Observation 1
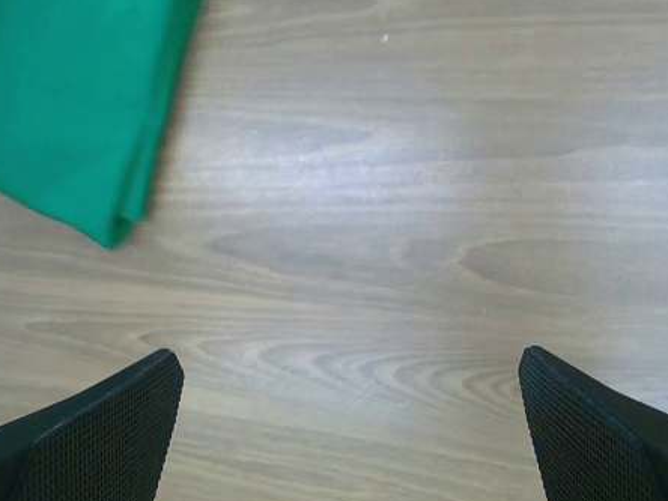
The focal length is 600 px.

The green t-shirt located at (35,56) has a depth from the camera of 0.408 m.
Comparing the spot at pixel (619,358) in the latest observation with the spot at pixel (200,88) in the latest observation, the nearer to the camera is the spot at pixel (619,358) in the latest observation.
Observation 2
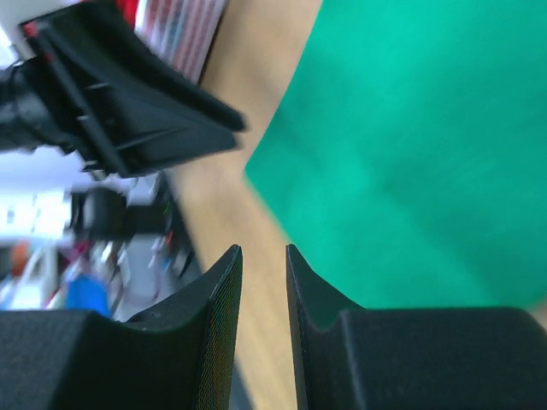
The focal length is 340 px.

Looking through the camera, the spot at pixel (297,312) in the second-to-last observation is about 0.357 m away.
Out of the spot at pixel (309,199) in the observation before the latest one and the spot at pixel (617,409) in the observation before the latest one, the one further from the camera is the spot at pixel (309,199) in the observation before the latest one.
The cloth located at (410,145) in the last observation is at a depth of 0.199 m.
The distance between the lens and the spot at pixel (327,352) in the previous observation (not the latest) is 0.351 m.
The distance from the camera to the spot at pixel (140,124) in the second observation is 0.207 m.
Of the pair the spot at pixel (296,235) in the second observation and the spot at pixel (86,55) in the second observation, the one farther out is the spot at pixel (296,235) in the second observation.
